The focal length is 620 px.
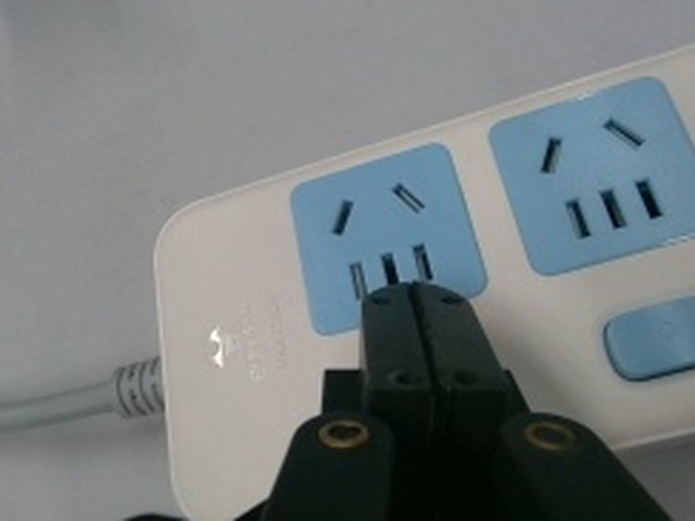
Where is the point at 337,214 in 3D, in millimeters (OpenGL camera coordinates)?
(-2, 9, -127)

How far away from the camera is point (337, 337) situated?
0.385 feet

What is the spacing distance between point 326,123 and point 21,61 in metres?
0.121

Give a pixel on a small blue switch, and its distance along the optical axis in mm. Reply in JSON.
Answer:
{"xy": [667, 334], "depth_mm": 102}

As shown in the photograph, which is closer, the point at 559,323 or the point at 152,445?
the point at 559,323

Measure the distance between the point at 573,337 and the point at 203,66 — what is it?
0.142m

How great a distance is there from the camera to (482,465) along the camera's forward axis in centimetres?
7.2

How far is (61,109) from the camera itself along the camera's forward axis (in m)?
0.204

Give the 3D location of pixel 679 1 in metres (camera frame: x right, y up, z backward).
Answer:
(0.084, 0.066, -0.159)

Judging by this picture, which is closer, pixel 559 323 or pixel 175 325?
pixel 559 323

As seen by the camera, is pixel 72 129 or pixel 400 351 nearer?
pixel 400 351

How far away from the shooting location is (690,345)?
100 mm

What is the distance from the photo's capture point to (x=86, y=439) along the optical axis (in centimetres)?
15.6

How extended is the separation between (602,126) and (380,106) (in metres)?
0.067

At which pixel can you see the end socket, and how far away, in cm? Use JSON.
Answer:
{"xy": [391, 232], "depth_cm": 12.2}

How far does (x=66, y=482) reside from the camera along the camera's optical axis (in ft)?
0.503

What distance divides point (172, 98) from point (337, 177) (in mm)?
87

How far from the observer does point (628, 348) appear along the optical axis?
10.3 cm

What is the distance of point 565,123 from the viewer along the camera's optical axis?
0.121 meters
